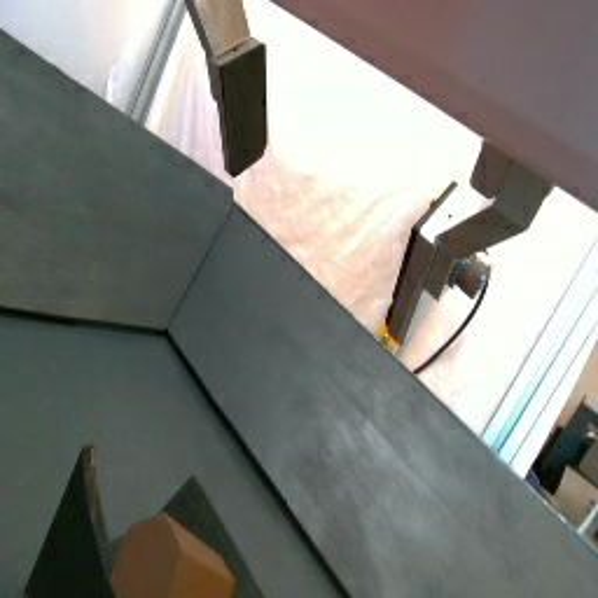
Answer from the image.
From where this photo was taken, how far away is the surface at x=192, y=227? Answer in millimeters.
approximately 544 millimeters

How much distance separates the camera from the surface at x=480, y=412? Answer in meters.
approximately 0.495 meters

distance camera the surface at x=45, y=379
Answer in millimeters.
approximately 311 millimeters

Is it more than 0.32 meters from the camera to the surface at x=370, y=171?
yes

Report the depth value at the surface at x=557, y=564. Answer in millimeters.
approximately 350 millimeters

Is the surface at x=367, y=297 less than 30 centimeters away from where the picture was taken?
no

